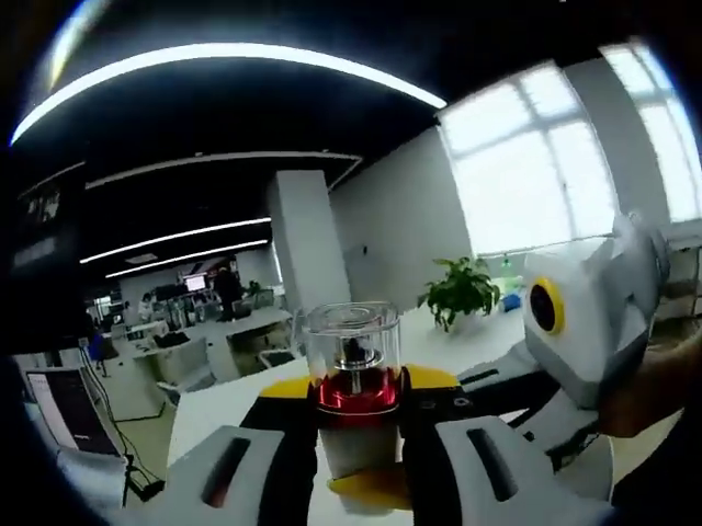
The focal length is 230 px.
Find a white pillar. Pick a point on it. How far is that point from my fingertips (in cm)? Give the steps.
Where the fingertips would meet: at (351, 352), depth ≈ 12.4 cm
White pillar: at (308, 247), depth ≈ 313.2 cm
Forward = object depth - fingertip depth = 313.2 - 12.4 = 300.8 cm
Right of the fingertips ≈ -64.0 cm
Down from the fingertips ≈ -26.3 cm
Distance = √(forward² + right² + down²) = √(300.8² + (-64.0)² + (-26.3)²) = 308.7 cm
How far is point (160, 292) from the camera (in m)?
4.170
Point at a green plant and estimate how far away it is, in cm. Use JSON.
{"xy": [466, 290], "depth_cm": 93.6}
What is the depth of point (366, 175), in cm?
364.6
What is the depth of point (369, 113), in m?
2.606
